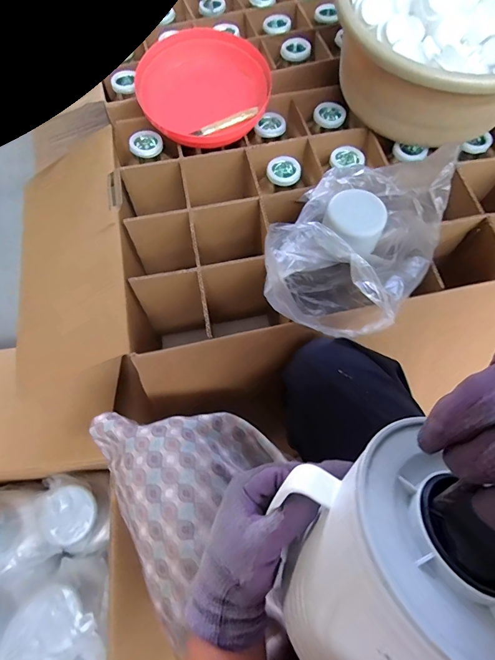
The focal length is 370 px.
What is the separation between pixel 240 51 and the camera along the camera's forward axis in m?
0.680

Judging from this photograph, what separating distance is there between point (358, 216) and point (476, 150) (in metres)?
0.332

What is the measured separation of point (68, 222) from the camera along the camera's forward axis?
65.1 cm

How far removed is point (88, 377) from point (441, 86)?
689 millimetres

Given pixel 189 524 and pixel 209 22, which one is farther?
pixel 209 22

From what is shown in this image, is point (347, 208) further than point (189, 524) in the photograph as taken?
Yes

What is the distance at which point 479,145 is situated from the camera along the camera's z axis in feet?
2.190

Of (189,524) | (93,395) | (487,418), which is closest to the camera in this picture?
(487,418)

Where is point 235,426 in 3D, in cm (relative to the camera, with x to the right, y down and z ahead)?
(-1.5, 12.3, 47.7)

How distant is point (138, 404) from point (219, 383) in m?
0.201

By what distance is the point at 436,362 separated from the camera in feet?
1.956

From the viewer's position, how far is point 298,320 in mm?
492

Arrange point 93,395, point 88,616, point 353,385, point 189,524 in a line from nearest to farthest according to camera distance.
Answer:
1. point 189,524
2. point 353,385
3. point 88,616
4. point 93,395

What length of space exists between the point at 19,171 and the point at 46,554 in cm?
111.9

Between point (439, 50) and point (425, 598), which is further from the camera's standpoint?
point (439, 50)

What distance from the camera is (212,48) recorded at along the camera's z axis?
0.685 m

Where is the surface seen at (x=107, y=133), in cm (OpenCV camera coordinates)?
(-25.2, -35.3, 67.4)

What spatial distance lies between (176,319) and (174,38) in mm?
514

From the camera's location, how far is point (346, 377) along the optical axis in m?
0.424

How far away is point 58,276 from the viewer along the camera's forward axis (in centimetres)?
64.1

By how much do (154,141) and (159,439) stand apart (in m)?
0.546

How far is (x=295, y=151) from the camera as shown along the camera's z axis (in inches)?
26.88

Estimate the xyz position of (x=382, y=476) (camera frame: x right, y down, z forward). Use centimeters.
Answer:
(7.4, 8.0, 20.5)
